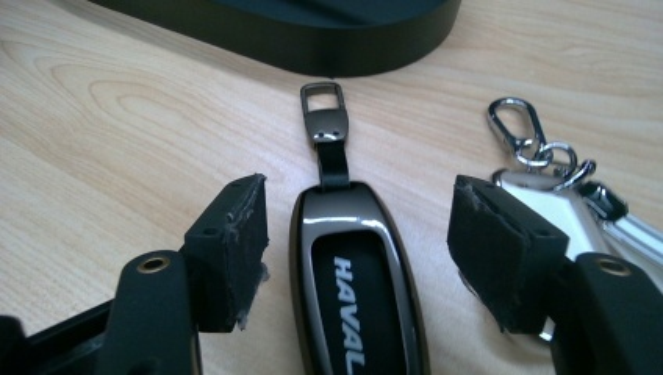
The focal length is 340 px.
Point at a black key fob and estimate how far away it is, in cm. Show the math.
Location: (357, 313)
Edge pixels: (292, 276), (406, 257)
Apparent span = √((406 − 292)² + (276 − 257)²) = 116 px
True span ≈ 3.8 cm
Depth = focal length × true span / apparent span = 340 × 3.8 / 116 = 11.1 cm
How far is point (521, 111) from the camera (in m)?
0.169
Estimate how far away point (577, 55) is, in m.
0.192
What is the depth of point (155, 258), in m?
0.067
